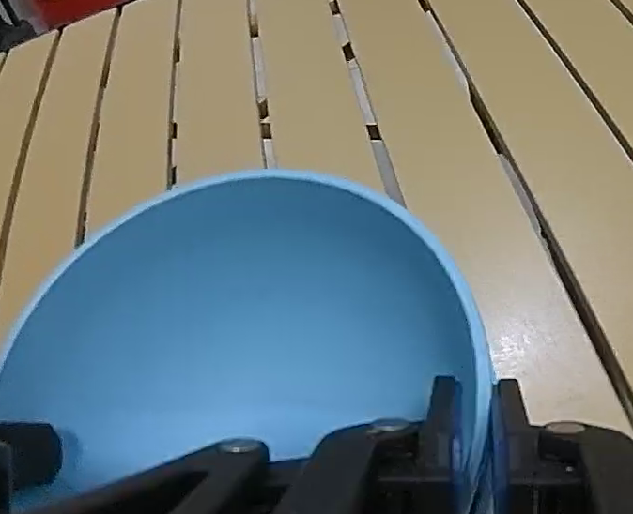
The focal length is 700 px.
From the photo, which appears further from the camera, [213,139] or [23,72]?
[23,72]

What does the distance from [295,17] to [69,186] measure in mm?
190

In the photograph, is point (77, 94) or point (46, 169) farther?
point (77, 94)

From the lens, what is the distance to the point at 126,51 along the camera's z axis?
502 mm

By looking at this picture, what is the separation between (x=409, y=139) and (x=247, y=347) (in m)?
0.19

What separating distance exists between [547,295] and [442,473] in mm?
201

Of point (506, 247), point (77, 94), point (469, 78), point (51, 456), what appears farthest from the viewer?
point (77, 94)

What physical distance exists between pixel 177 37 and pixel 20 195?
168 mm

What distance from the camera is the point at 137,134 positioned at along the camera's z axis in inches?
16.80

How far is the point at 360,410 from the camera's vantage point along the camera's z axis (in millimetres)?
187

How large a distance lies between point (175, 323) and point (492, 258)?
0.15 meters

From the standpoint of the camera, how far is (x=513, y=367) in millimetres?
262

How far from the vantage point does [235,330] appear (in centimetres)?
20.0

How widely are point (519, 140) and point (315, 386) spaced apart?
7.86 inches

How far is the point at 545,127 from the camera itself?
339mm

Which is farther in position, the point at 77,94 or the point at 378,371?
the point at 77,94

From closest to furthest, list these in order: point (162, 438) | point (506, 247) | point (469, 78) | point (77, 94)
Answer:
point (162, 438) < point (506, 247) < point (469, 78) < point (77, 94)

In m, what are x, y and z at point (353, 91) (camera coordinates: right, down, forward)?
(0.020, -0.095, 0.395)

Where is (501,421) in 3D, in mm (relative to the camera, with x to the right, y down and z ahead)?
(29, 27, 109)

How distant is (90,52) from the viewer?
516 millimetres

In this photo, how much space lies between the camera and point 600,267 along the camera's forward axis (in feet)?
0.91

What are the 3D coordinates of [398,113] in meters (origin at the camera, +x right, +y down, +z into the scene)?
(0.044, -0.079, 0.374)

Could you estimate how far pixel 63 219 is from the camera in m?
0.40
